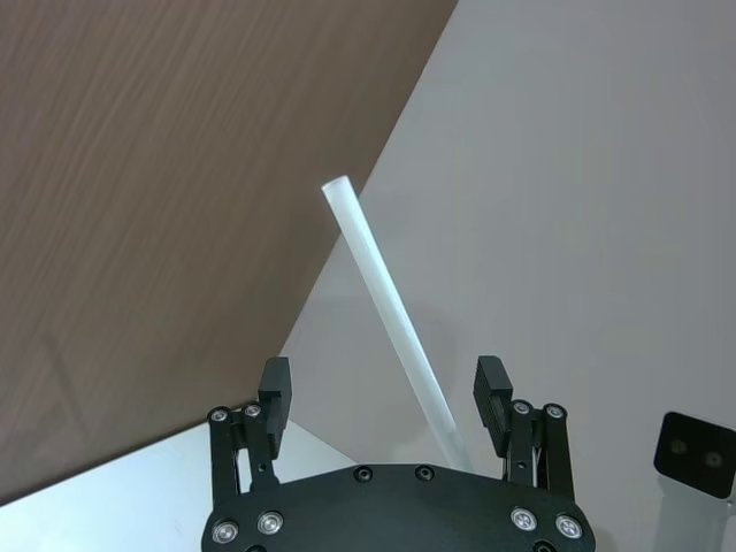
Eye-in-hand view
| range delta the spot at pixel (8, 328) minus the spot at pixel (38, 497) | -11.6 cm |
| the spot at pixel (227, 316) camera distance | 53.2 cm |
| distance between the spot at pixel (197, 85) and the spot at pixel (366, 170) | 37.1 cm |
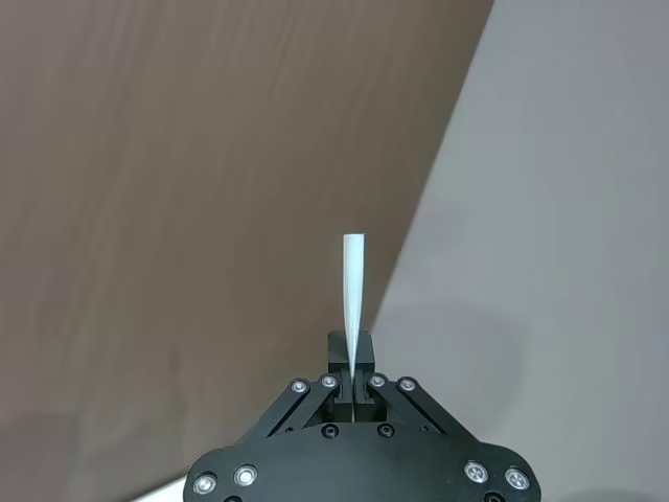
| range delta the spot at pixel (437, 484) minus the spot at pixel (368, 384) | -4.5 cm |
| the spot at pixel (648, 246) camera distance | 49.5 cm |
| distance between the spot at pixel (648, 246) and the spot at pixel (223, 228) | 49.7 cm |
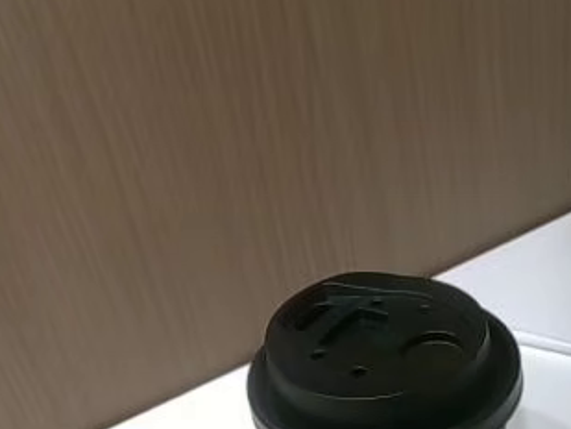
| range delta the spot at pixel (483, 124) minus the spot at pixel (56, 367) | 10.3 cm |
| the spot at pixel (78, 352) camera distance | 36.6 cm |
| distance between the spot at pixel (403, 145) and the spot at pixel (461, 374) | 24.2 cm |
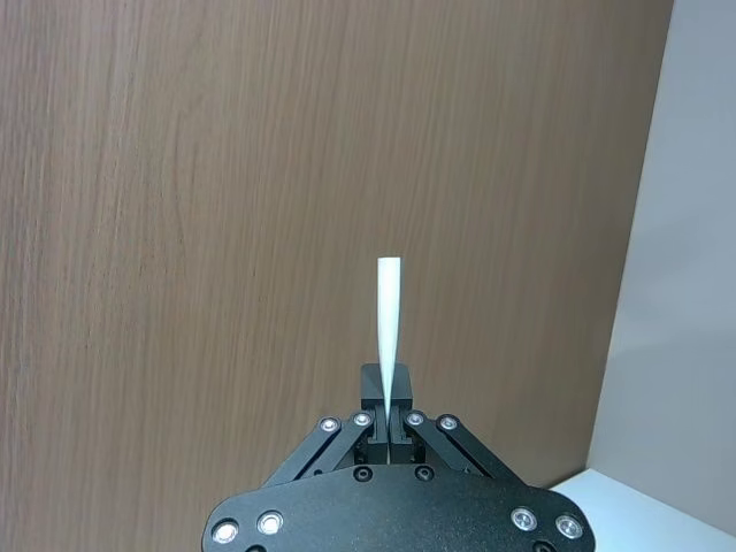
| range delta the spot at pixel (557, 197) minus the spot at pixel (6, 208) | 32.1 cm |
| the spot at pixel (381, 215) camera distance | 37.0 cm |
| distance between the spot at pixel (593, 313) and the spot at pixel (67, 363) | 63.0 cm |
